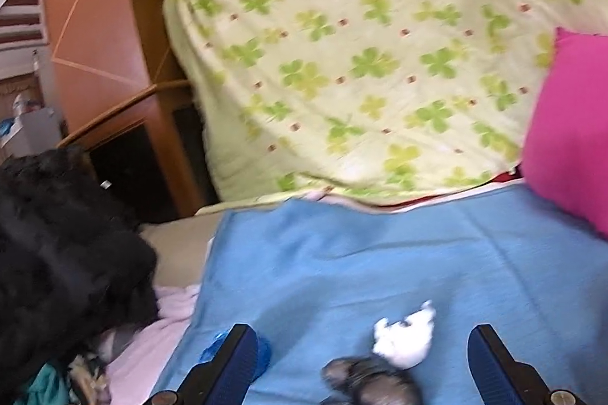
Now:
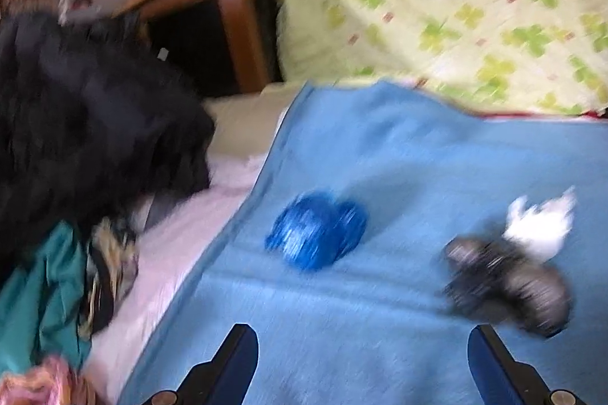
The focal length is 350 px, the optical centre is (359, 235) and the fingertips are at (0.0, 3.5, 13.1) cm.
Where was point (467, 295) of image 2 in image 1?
out of view
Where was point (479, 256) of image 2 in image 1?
[346, 377]
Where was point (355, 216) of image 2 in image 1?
[262, 346]
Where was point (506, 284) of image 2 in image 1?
[361, 400]
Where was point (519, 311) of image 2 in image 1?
out of view
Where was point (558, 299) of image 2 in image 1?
out of view
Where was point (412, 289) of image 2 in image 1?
[304, 404]
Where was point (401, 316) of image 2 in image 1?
out of view
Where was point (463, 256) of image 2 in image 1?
[333, 379]
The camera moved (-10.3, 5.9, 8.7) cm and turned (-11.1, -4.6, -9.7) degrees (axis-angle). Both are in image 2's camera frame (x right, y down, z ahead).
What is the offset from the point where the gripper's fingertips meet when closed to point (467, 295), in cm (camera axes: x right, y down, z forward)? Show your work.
In image 1: out of view, so can't triangulate
Depth ≈ 25.3 cm
Right of the camera ≈ 8.2 cm
Down from the camera ≈ 4.6 cm
From the fingertips = (right, down, depth) - fingertips = (8.2, 4.6, 25.3) - (0.0, 3.5, 13.1) = (8.2, 1.1, 12.2) cm
Would the fingertips close on that exact spot? no
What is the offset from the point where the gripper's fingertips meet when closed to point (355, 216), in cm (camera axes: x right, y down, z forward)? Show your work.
In image 1: (262, 346)
Lens distortion: too large to triangulate
Depth ≈ 33.1 cm
Right of the camera = (x - centre x) × depth / focal length = (355 - 359) × 33.1 / 350 = -0.4 cm
Down from the camera = (y - centre y) × depth / focal length = (216 - 235) × 33.1 / 350 = -1.8 cm
From the fingertips = (right, down, depth) - fingertips = (-0.4, -1.8, 33.1) - (0.0, 3.5, 13.1) = (-0.4, -5.3, 20.0) cm
Would the fingertips close on that exact spot? no
